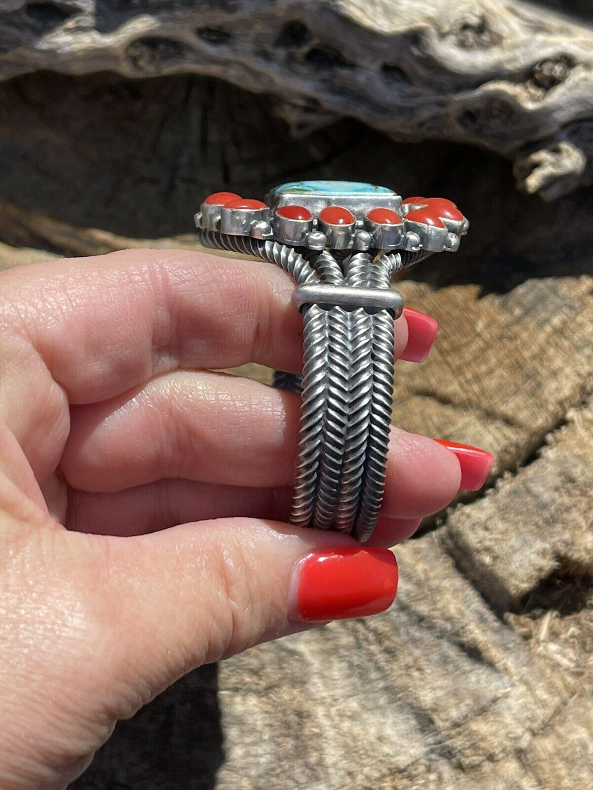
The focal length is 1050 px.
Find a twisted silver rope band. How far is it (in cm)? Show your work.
Location: (337, 387)
Edge pixels: (320, 255), (358, 539)
Span in pixels = √((358 − 320)² + (539 − 255)²) = 287 px
True span ≈ 4.4 cm
Distance from the camera = focal length × true span ÷ span in pixels = 1050 × 4.4 ÷ 287 = 16.1 cm
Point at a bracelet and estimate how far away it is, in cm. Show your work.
Location: (337, 323)
Edge pixels: (330, 181), (353, 535)
Span in pixels = √((353 − 330)² + (535 − 181)²) = 355 px
True span ≈ 5.5 cm
Distance from the camera = focal length × true span ÷ span in pixels = 1050 × 5.5 ÷ 355 = 16.3 cm
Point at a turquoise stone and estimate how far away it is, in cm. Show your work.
Location: (330, 189)
Edge pixels: (274, 189), (394, 192)
Span in pixels = √((394 − 274)² + (192 − 189)²) = 120 px
True span ≈ 2.2 cm
Distance from the camera = focal length × true span ÷ span in pixels = 1050 × 2.2 ÷ 120 = 19.2 cm
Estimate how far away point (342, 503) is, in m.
0.160
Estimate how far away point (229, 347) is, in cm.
18.4
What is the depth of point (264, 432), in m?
0.177
